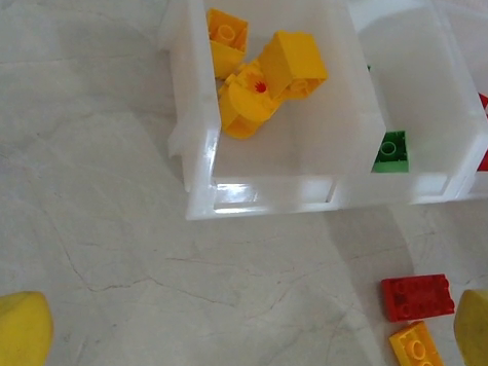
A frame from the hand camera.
- After a vertical cut through the gripper's center, which piece, right or left, should I keep to hold on to the yellow lego located at x=413, y=344?
(A) right (B) left
- (A) right
- Which side should I shove the green lego located at x=392, y=153 from, right or left, so it slides out of the frame across the more distant side edge?
(A) left (B) right
- (B) right
- Turning the picture 90 degrees clockwise into portrait, which half would hold the green lego located at x=392, y=153, the bottom or top?
(A) top (B) bottom
- (B) bottom
